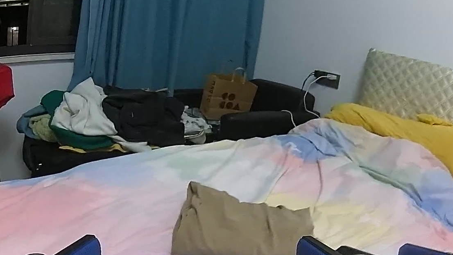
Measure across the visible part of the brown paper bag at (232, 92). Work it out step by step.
Real size ~ 38.2 cm
Opposite edges: (202, 98), (257, 88)
Size in pixels = sqrt((257 - 202)**2 + (98 - 88)**2) = 56 px
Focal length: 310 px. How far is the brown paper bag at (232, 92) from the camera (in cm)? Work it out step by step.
Depth = focal length * real size / size in pixels = 310 * 38.2 / 56 = 211.5 cm
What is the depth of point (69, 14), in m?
1.686
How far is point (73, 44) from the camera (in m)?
1.723
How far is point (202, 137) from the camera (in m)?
1.647
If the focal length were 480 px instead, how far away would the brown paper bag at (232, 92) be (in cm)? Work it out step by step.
Depth = focal length * real size / size in pixels = 480 * 38.2 / 56 = 327.4 cm
